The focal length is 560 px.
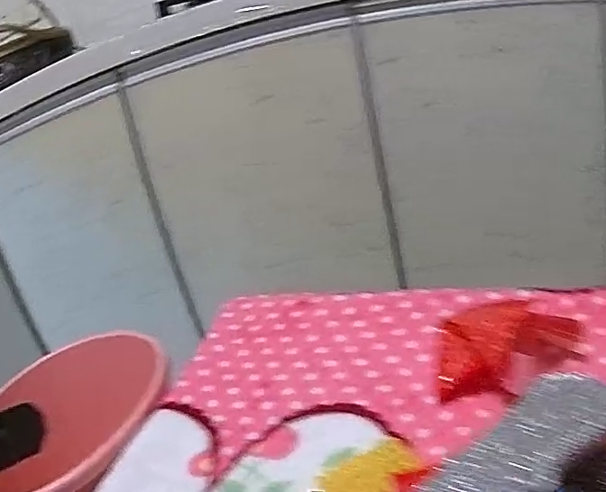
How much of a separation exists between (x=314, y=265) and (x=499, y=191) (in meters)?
0.34

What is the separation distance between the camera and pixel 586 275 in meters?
0.93

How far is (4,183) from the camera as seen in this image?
3.179 feet

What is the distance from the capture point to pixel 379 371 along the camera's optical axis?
350 mm

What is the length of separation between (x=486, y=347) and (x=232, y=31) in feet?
2.38

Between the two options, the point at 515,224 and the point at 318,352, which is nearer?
the point at 318,352

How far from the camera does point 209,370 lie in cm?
39.9

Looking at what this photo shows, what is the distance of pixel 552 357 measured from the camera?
29.4 centimetres

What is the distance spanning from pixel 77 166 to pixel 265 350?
0.70m

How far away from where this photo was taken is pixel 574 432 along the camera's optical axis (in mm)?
160

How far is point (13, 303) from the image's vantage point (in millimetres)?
1047

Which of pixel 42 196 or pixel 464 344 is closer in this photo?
pixel 464 344

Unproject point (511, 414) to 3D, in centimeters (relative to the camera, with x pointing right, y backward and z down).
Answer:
(9.2, -22.6, 7.4)

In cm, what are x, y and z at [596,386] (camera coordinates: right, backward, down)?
(12.8, -21.3, 5.9)

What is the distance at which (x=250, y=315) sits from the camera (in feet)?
1.49

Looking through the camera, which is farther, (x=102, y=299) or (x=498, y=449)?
(x=102, y=299)

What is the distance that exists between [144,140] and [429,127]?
18.62 inches

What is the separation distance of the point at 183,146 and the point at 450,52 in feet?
1.48

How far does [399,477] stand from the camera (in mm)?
248

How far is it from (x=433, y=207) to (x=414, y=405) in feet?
2.12

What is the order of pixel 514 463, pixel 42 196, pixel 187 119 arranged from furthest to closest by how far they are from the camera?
pixel 42 196
pixel 187 119
pixel 514 463

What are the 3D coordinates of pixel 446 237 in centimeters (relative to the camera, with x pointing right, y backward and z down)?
(24.5, -93.6, -1.7)

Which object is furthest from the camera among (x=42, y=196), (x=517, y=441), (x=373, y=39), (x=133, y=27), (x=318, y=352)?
(x=133, y=27)
